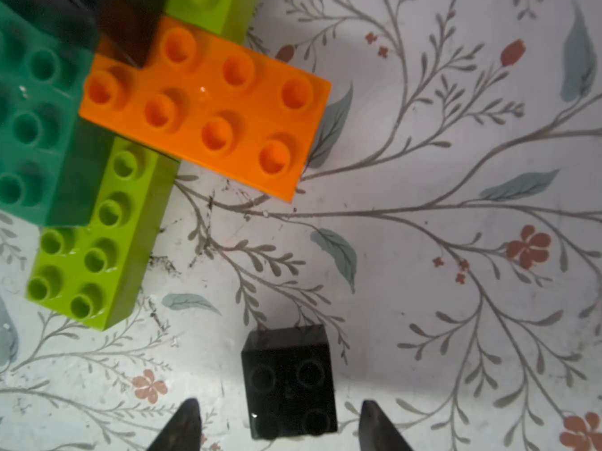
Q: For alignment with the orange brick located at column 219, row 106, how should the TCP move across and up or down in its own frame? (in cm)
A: left by 1.7 centimeters, up by 8.4 centimeters
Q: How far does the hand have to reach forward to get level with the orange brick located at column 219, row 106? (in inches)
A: 1.0 inches
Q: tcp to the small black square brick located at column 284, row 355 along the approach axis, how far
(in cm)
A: 1.6 centimeters
